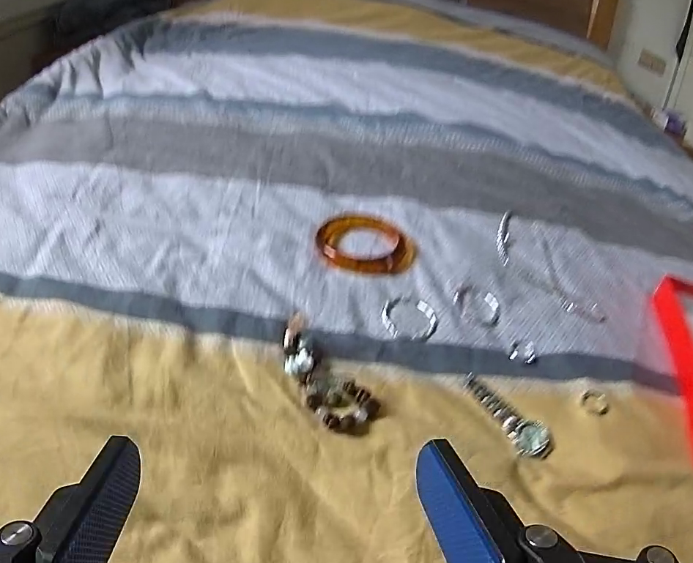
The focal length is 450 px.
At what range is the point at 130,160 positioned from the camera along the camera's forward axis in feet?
1.457

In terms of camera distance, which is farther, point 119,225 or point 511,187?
point 511,187

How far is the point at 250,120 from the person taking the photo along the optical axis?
573mm

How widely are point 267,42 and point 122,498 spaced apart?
3.631ft

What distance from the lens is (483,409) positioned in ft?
0.919

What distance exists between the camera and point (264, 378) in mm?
267

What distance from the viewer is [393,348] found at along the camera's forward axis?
307 millimetres

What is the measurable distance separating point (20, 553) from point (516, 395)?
0.295m

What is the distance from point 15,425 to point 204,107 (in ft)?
1.686

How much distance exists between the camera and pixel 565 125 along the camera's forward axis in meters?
0.805

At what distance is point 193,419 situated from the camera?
23.7 cm

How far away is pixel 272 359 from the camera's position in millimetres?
279

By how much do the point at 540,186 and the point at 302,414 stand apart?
1.436ft

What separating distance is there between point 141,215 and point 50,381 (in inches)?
7.32

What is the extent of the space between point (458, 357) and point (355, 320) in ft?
0.254

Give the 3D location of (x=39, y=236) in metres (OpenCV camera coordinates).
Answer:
(-0.260, -0.045, 0.323)

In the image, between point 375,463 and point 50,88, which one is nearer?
point 375,463

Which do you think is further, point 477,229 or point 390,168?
point 390,168

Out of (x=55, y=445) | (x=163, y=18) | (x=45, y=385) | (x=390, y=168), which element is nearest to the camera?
(x=55, y=445)

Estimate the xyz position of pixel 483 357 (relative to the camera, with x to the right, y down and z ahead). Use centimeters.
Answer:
(9.9, 5.2, 31.1)

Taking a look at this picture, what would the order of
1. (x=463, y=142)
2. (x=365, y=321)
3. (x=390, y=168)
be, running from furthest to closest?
(x=463, y=142) → (x=390, y=168) → (x=365, y=321)

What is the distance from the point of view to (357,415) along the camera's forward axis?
0.823 ft

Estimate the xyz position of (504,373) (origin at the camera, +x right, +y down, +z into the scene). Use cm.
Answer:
(11.3, 6.2, 30.2)
